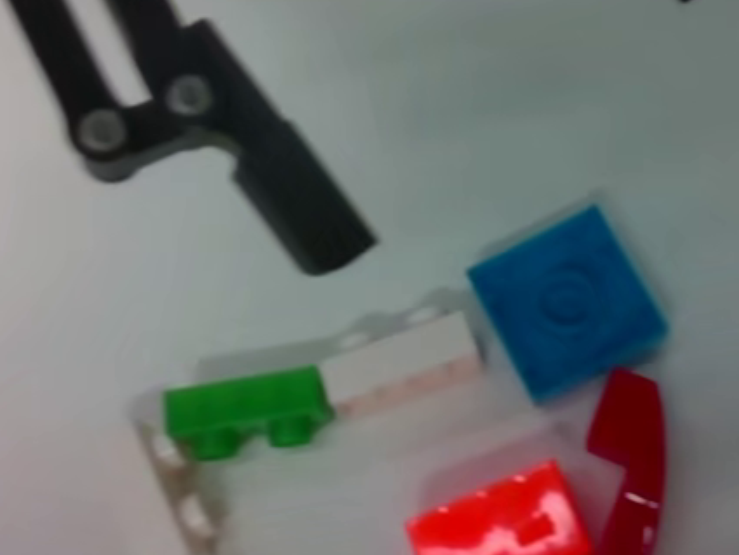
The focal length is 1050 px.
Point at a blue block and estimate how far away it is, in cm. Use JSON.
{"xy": [564, 294], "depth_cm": 21.9}
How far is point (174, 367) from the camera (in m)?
0.232
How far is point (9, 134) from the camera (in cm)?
25.7
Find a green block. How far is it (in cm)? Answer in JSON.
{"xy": [280, 406], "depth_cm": 21.3}
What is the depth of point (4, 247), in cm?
24.6
